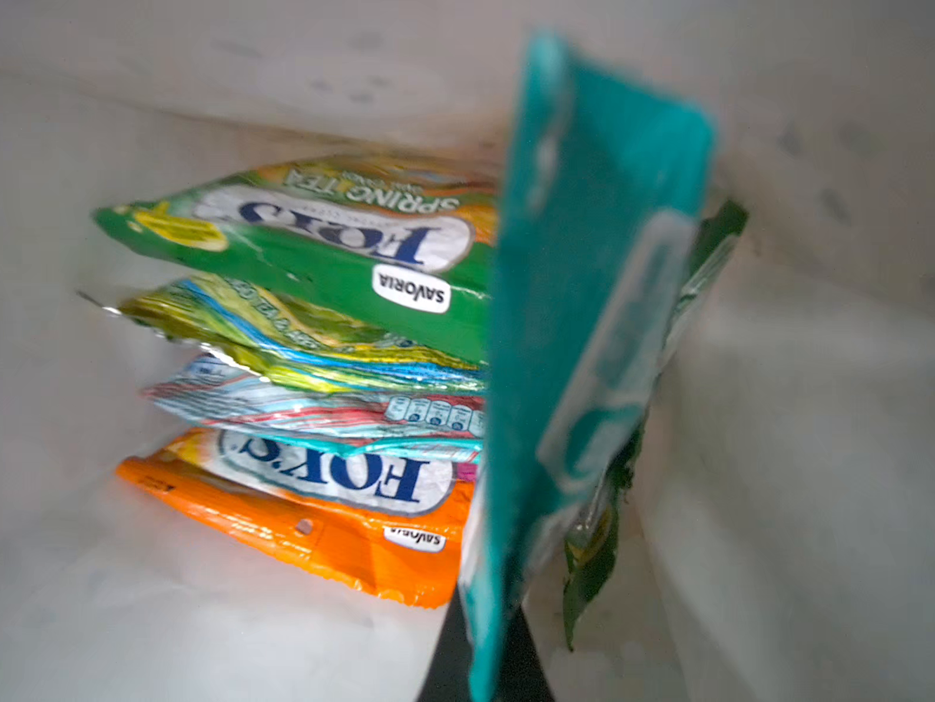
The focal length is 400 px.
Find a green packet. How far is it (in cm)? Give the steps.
Pixel: (302, 345)
Edges: (144, 293), (438, 391)
Size in pixels = √((438 − 144)² + (391 − 293)²) = 310 px
True size ≈ 10.5 cm
Depth = focal length × true size / size in pixels = 400 × 10.5 / 310 = 13.5 cm
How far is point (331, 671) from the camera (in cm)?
12.7
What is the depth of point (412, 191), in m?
0.12
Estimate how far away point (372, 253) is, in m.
0.11
